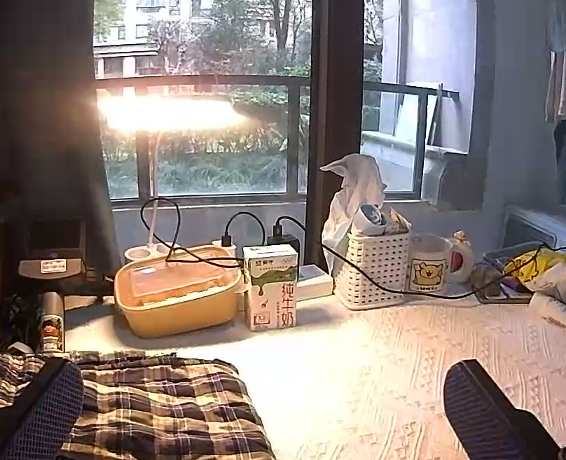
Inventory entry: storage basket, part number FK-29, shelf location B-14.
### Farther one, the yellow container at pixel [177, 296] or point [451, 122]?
Point [451, 122]

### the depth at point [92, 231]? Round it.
About 0.55 m

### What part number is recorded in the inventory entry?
The recorded part number is FK-29.

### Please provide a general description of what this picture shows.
The picture shows a surface with a pale textured covering in front of a window, holding various household items beneath a bright lamp, with two dark gripper fingers at the lower edges.

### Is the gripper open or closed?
The gripper is open.

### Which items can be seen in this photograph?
Visible items include a lit lamp, an orange-yellow container, a carton, a woven basket, a mug, black cables and a folded plaid cloth.

